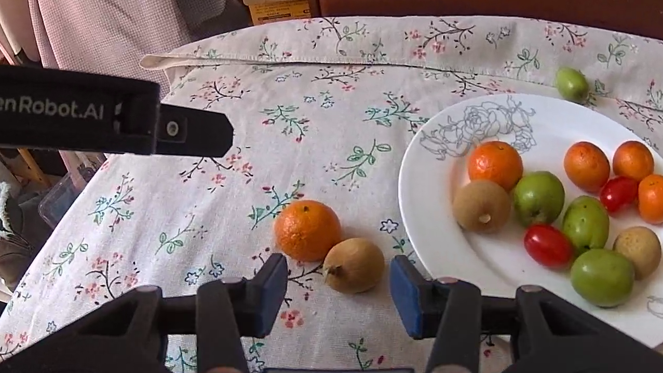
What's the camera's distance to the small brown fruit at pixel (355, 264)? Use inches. 7 inches.
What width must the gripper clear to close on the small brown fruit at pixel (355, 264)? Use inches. 1 inch.
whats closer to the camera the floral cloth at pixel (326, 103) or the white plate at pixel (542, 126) The white plate.
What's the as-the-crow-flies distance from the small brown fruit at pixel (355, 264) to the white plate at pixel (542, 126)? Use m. 0.18 metres.
